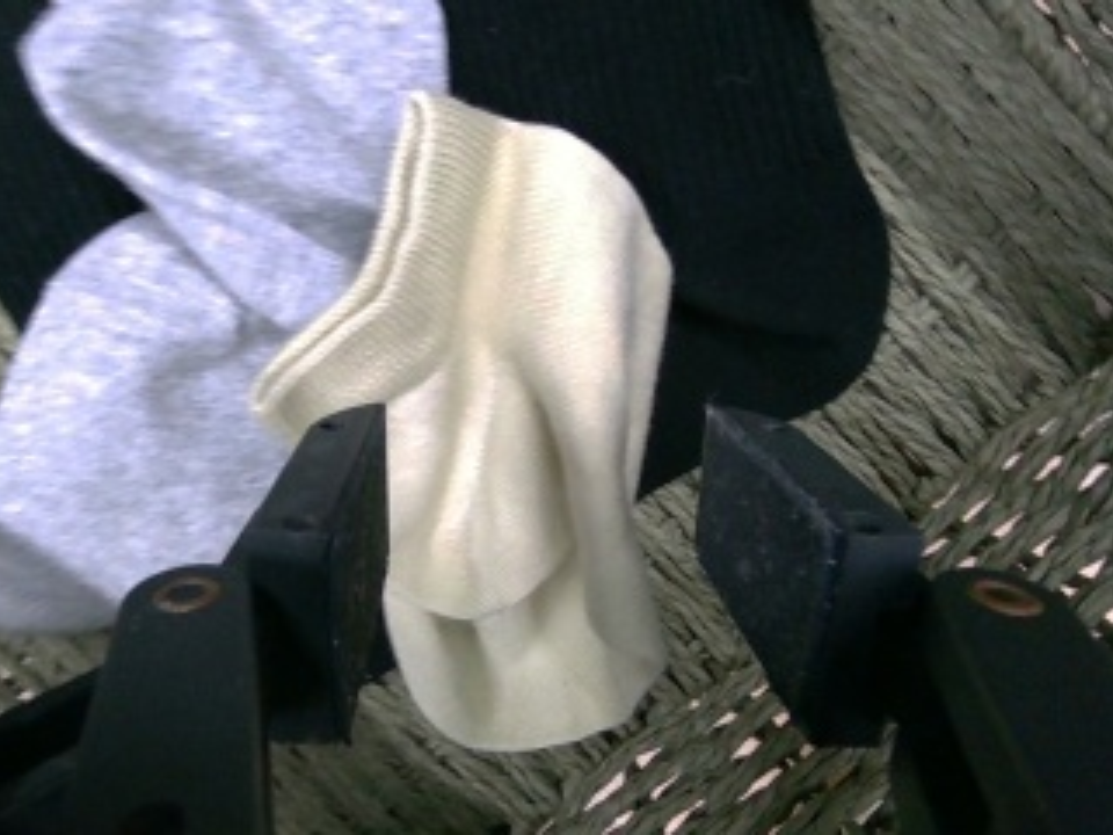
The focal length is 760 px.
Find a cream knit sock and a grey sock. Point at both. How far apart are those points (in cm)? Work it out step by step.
Cream knit sock: pixel (492, 328), depth ≈ 13.4 cm
Grey sock: pixel (231, 99), depth ≈ 13.2 cm
Gap across the image ≈ 6.1 cm
Depth gap = 13.4 − 13.2 = 0.2 cm
Distance = √(gap across the image² + depth gap²) = √(6.1² + 0.2²) = 6.1 cm
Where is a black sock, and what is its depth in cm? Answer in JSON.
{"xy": [686, 85], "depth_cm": 14.9}
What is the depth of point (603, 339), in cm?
12.2
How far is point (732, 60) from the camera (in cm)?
15.0
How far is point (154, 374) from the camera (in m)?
0.138
